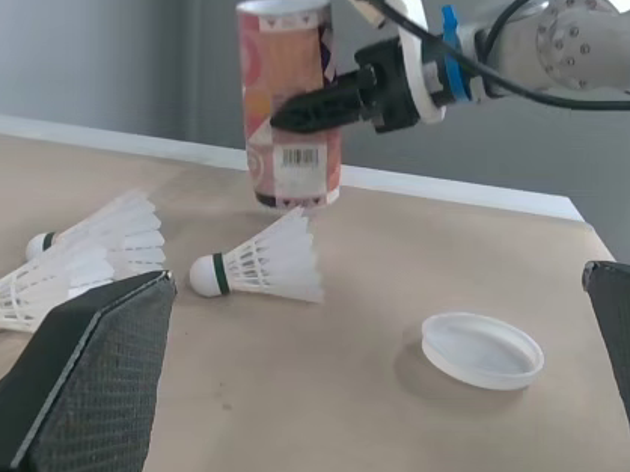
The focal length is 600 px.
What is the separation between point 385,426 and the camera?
10.73 inches

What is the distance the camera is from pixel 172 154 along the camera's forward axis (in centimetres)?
64.7

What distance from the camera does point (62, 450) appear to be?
6.1 cm

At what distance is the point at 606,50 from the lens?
0.342m

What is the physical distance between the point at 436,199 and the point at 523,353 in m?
0.284

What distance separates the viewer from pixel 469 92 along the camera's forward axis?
39.3cm

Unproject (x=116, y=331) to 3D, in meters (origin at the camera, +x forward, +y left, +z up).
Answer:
(0.076, 0.025, -0.012)

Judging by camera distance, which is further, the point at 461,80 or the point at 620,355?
the point at 461,80

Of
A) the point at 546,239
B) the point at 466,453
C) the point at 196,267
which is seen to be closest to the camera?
the point at 466,453

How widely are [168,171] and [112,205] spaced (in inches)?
10.24

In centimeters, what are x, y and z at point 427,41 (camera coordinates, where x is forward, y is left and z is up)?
(39.0, -7.3, 12.6)

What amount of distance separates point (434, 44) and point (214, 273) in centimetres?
20.3

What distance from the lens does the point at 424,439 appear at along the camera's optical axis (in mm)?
264

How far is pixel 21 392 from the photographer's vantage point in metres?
0.063

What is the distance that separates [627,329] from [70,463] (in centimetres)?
7.7

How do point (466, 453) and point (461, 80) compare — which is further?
point (461, 80)

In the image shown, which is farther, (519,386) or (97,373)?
(519,386)

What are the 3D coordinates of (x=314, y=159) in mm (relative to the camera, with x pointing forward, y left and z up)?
(461, 0, 59)

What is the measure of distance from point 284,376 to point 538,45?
0.253m

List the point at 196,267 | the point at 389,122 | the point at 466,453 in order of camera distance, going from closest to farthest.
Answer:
1. the point at 466,453
2. the point at 196,267
3. the point at 389,122

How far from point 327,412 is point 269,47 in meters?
0.266

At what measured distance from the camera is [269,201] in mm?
475

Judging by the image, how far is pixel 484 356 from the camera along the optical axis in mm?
326
